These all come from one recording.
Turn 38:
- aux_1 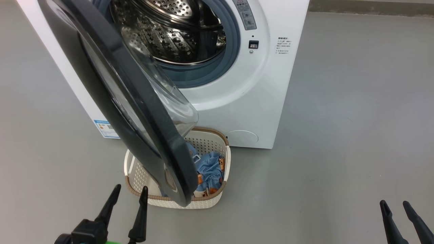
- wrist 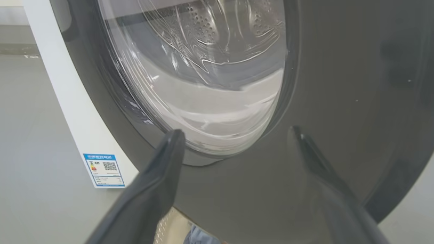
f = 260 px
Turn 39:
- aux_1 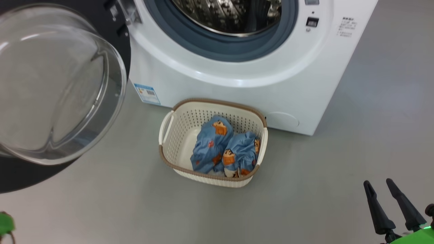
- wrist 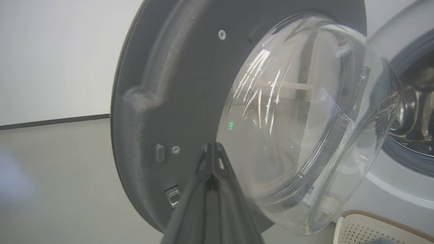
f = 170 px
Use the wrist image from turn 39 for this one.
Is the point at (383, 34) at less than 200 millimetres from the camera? Nope
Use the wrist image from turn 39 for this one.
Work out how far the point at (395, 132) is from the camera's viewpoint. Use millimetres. 357
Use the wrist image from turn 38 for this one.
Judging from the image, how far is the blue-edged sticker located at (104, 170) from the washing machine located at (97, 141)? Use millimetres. 87
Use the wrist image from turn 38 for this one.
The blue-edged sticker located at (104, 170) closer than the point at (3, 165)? Yep
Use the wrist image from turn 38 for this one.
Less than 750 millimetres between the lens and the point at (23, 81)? Nope
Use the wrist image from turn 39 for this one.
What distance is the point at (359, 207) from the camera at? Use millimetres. 452
